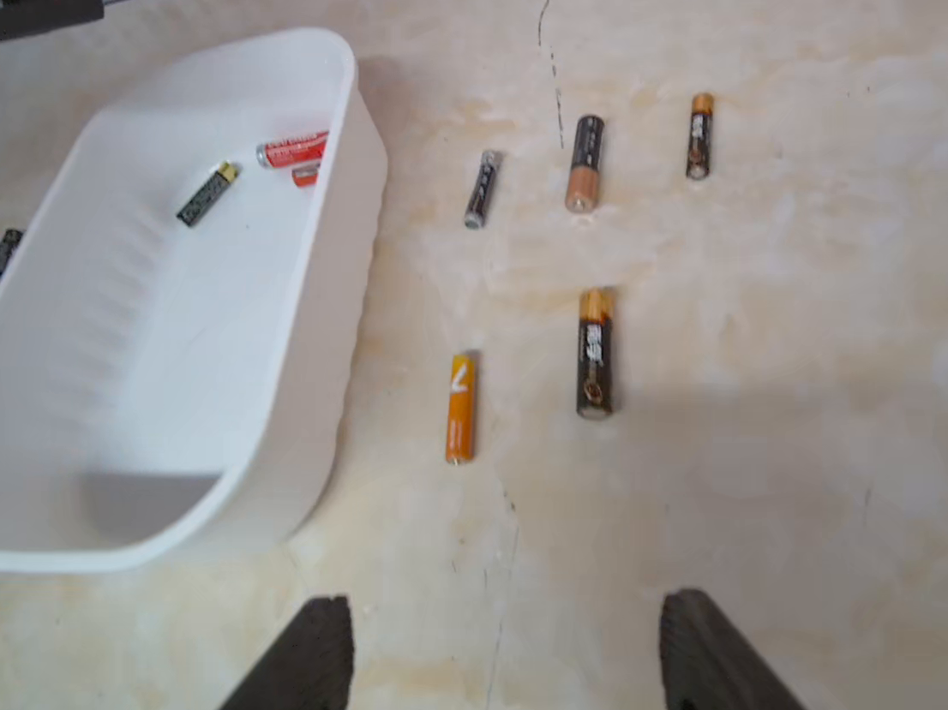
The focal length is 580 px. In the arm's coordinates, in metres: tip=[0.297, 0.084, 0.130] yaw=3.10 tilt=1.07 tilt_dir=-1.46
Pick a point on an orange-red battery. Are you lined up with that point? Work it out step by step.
Orange-red battery: at (461, 393)
Spot straight below the gripper: (594, 685)
Error right in the picture ≈ -0.046 m
Error up in the picture ≈ 0.099 m
Picture right, in the arm's axes = (cos(yaw), sin(yaw)) = (cos(3.10), sin(3.10)) = (-0.999, 0.042)
Picture up, in the arm's axes = (-sin(yaw), cos(yaw)) = (-0.042, -0.999)
Move = error right × picture right + error up × picture up = -0.046 × (-0.999, 0.042) + 0.099 × (-0.042, -0.999) = (0.042, -0.101) m
New position = tip + move = (0.297, 0.084) + (0.042, -0.101) = (0.339, -0.017) m
Distance to move = √(0.042² + (-0.101)²) = 0.109 m
Lined up (within 0.02 m)? 0.109 ≥ 0.02, so no
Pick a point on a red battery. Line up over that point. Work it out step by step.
Red battery: at (296, 151)
Spot straight below the gripper: (594, 685)
Error right in the picture ≈ -0.152 m
Error up in the picture ≈ 0.253 m
Picture right, in the arm's axes = (cos(yaw), sin(yaw)) = (cos(3.10), sin(3.10)) = (-0.999, 0.042)
Picture up, in the arm's axes = (-sin(yaw), cos(yaw)) = (-0.042, -0.999)
Move = error right × picture right + error up × picture up = -0.152 × (-0.999, 0.042) + 0.253 × (-0.042, -0.999) = (0.141, -0.259) m
New position = tip + move = (0.297, 0.084) + (0.141, -0.259) = (0.438, -0.175) m
Distance to move = √(0.141² + (-0.259)²) = 0.295 m
Lined up before moving (within 0.02 m)? 0.295 ≥ 0.02, so no
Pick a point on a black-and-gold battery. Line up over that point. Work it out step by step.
Black-and-gold battery: at (598, 301)
Spot straight below the gripper: (594, 685)
Error right in the picture ≈ 0.014 m
Error up in the picture ≈ 0.133 m
Picture right, in the arm's axes = (cos(yaw), sin(yaw)) = (cos(3.10), sin(3.10)) = (-0.999, 0.042)
Picture up, in the arm's axes = (-sin(yaw), cos(yaw)) = (-0.042, -0.999)
Move = error right × picture right + error up × picture up = 0.014 × (-0.999, 0.042) + 0.133 × (-0.042, -0.999) = (-0.020, -0.132) m
New position = tip + move = (0.297, 0.084) + (-0.020, -0.132) = (0.277, -0.048) m
Distance to move = √((-0.020)² + (-0.132)²) = 0.134 m
Lined up before moving (within 0.02 m)? 0.134 ≥ 0.02, so no
